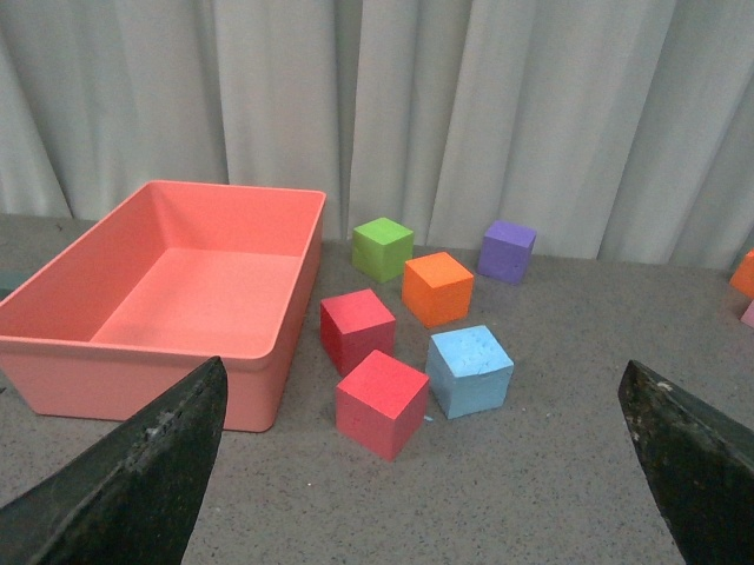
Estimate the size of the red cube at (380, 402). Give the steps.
True size ≈ 7.9 cm
Edges: (357, 441), (403, 364)
Apparent size = sqrt((403 - 357)^2 + (441 - 364)^2) = 90 px
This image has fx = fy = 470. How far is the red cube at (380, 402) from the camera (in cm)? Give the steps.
Distance = focal length * true size / apparent size = 470 * 7.9 / 90 = 41.3 cm
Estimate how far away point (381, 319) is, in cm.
47.7
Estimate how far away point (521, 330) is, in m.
0.571
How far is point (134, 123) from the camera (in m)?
0.689
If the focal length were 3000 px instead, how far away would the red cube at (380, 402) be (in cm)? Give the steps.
Distance = focal length * true size / apparent size = 3000 * 7.9 / 90 = 263.3 cm
